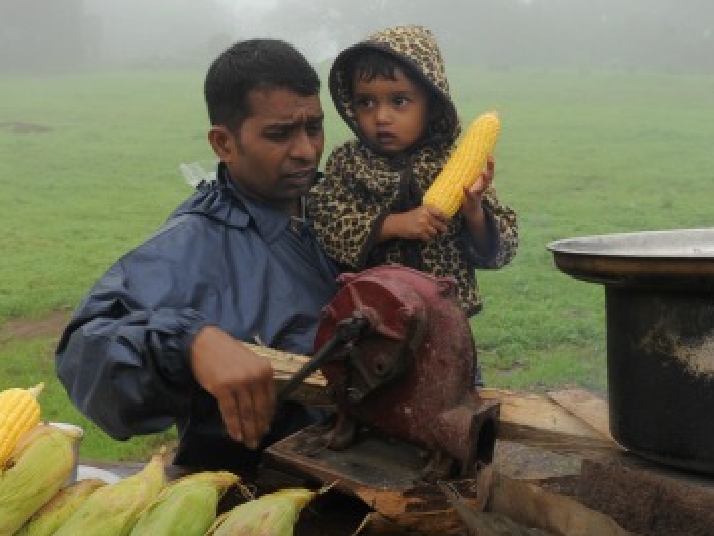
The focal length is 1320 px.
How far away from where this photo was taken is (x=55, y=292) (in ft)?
39.8

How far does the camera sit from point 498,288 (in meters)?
12.0

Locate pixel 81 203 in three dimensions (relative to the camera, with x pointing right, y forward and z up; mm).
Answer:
(-3659, 17273, 860)

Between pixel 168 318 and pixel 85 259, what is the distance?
10838mm

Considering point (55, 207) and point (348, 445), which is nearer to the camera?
point (348, 445)

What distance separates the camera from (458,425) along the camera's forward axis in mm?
2677

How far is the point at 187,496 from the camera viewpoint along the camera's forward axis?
2380 mm

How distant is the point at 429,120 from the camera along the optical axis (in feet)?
12.2

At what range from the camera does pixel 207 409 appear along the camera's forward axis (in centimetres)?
321

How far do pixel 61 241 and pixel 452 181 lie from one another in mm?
11951

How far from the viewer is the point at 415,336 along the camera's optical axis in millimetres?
2665

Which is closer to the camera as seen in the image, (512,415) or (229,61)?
(512,415)

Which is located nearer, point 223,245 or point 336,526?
point 336,526

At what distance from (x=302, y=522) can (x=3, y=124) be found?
23232 mm

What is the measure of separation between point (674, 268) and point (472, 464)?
0.70 m

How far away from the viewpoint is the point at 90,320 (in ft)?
10.1

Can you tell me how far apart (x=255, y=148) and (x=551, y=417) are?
1.13 m

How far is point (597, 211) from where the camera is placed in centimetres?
1542

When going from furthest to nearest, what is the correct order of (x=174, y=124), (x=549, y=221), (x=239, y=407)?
(x=174, y=124) → (x=549, y=221) → (x=239, y=407)

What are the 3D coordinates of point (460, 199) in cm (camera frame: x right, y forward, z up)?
(26, 336, 17)

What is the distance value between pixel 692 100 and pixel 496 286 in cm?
1921

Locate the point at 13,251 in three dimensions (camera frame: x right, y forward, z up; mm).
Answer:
(-3761, 14161, 177)

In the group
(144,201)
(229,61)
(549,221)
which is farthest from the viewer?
(144,201)
